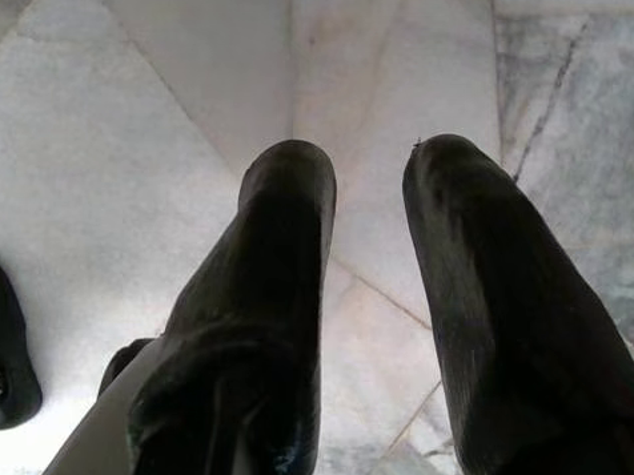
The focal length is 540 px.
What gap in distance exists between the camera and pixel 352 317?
2.129 feet

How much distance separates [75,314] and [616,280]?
64.1cm

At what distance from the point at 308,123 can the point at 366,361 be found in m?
0.290

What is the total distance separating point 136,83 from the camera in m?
0.624

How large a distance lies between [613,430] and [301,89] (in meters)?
0.583

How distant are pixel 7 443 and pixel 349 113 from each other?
1.768ft

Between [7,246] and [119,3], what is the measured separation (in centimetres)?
30.0

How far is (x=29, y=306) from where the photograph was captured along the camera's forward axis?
63.6 cm

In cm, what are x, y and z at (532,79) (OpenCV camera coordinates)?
(25.9, -19.2, 63.5)

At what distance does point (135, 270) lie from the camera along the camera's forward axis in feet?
2.078

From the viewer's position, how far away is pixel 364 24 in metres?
0.626

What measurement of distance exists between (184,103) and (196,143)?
0.155 ft

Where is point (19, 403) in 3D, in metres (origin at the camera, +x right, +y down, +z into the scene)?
(-0.322, 0.180, 0.618)

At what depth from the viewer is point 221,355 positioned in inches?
3.79

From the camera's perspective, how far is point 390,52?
24.71 inches

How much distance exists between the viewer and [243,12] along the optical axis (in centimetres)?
62.3

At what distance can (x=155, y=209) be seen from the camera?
63.0cm

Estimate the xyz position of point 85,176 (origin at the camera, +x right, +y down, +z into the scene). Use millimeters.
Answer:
(-258, -69, 628)
